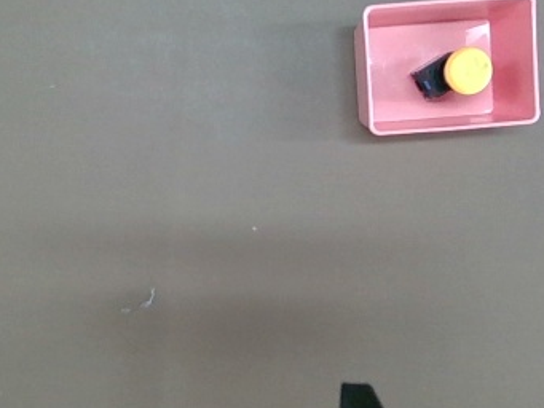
Question: need distance the yellow button at (468, 67) to the pink bin at (401, 35)
Answer in cm.
Answer: 9.3 centimeters

Question: Say which is more distant from the camera: the yellow button or the pink bin.
Answer: the pink bin

Question: Is the breadth of the yellow button smaller than 10 centimeters? Answer yes or no.
Answer: yes

